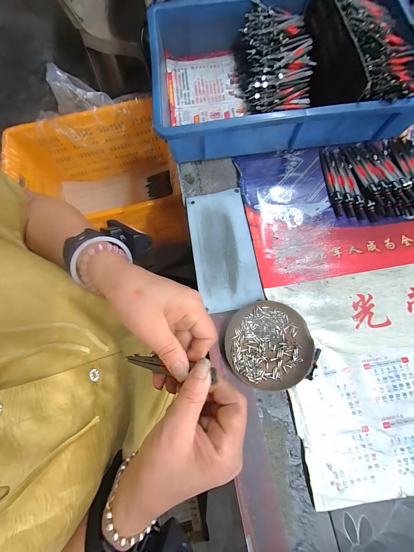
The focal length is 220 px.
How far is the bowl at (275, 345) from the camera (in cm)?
30.4
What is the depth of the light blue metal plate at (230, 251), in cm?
34.2
